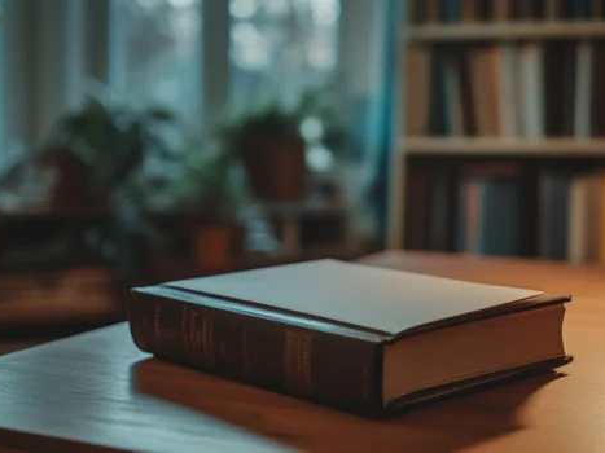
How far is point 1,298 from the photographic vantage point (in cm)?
250

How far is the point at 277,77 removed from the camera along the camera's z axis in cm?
307

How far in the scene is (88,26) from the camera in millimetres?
3033

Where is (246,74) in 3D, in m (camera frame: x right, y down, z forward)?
(-0.16, -0.43, 3.08)

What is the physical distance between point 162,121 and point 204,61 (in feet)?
1.49

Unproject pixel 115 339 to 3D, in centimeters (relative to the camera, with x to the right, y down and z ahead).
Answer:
(-17, 10, 97)

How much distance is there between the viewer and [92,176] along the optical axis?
2600 mm

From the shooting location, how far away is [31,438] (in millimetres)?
652

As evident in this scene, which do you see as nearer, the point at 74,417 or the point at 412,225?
the point at 74,417

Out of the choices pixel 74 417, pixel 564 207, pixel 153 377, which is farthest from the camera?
pixel 564 207

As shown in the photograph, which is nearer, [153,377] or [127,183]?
[153,377]

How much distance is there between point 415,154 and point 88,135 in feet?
2.70

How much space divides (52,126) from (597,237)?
4.83ft

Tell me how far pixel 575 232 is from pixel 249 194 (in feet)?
2.74

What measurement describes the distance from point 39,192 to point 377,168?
2.90 feet

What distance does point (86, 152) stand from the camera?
2641 mm

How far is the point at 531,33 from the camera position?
2.60 m

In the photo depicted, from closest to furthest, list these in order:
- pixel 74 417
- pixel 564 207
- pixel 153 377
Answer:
pixel 74 417, pixel 153 377, pixel 564 207

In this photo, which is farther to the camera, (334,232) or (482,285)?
(334,232)

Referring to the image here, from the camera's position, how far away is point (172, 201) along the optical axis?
271 centimetres

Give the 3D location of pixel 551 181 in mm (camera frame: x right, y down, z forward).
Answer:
(590, -106, 2601)

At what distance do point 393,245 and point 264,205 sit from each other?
0.35 meters

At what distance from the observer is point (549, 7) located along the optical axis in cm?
261
